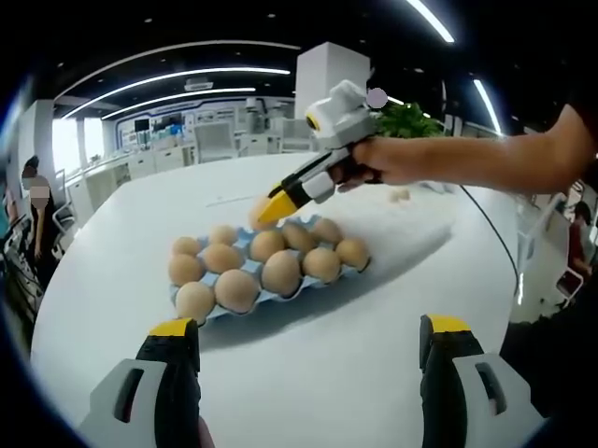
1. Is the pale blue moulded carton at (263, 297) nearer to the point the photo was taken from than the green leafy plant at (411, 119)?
yes
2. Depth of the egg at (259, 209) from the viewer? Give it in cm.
Approximately 24.7 cm.
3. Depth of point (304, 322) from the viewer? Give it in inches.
It's roughly 7.5 in from the lens.
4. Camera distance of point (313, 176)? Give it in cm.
Point (313, 176) sits about 21.7 cm away.
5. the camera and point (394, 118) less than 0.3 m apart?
no
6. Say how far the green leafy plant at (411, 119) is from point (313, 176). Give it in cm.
Straight line: 69.6 cm.
